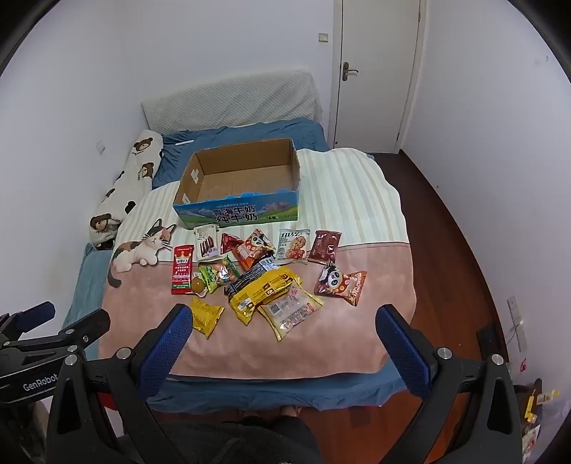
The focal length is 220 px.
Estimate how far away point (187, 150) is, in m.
1.48
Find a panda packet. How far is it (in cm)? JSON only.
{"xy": [332, 284], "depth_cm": 45.5}
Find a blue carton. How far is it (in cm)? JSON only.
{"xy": [238, 184], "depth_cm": 67.5}
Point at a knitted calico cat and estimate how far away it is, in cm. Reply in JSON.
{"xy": [141, 252], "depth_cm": 54.5}
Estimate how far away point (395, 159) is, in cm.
206.9
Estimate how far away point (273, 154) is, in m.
0.67
